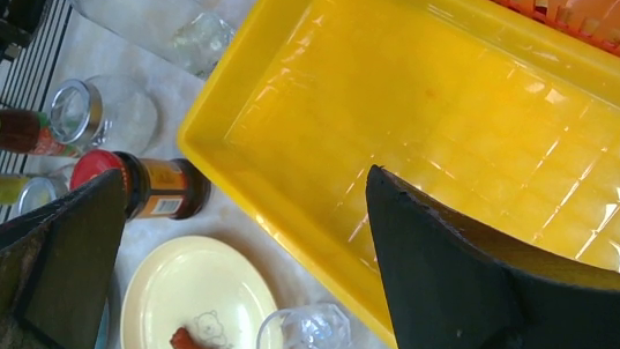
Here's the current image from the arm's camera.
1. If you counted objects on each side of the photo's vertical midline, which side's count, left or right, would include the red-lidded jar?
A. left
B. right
A. left
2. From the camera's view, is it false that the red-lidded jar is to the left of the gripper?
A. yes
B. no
B. no
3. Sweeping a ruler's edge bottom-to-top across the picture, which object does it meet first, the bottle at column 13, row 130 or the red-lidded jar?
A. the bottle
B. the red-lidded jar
B. the red-lidded jar
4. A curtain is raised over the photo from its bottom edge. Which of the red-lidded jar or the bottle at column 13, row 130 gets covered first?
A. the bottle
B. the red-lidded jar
B. the red-lidded jar
